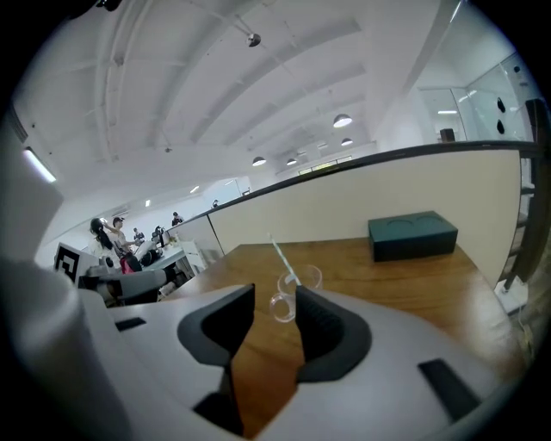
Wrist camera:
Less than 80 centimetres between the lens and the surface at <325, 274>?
Yes
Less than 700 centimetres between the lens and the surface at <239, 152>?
Yes
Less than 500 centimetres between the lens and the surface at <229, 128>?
Yes
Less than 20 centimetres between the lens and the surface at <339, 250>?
No
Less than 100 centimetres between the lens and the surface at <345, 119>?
No
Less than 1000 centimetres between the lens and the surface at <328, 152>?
Yes
